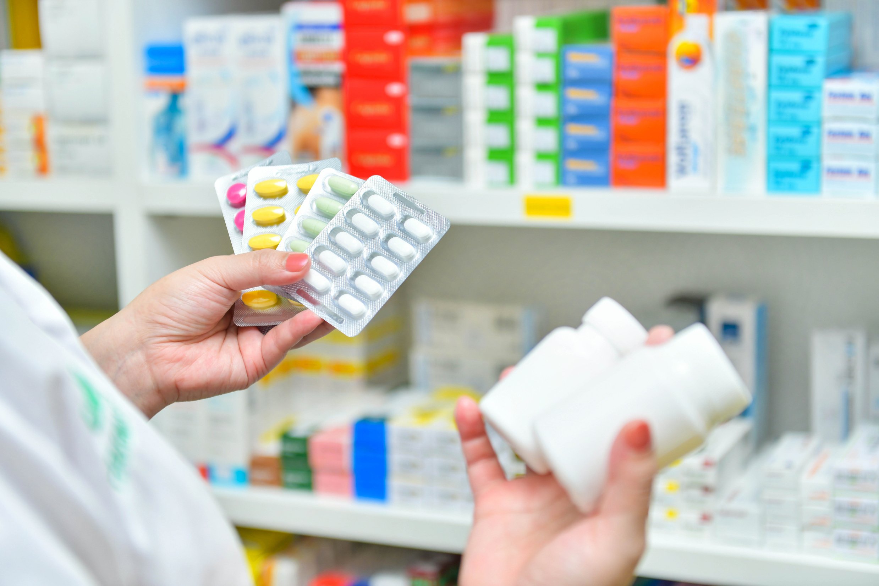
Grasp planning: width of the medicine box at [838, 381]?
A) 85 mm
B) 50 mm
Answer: B
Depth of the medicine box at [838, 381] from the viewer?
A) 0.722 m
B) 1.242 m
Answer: B
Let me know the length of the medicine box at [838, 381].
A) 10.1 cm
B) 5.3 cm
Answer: A
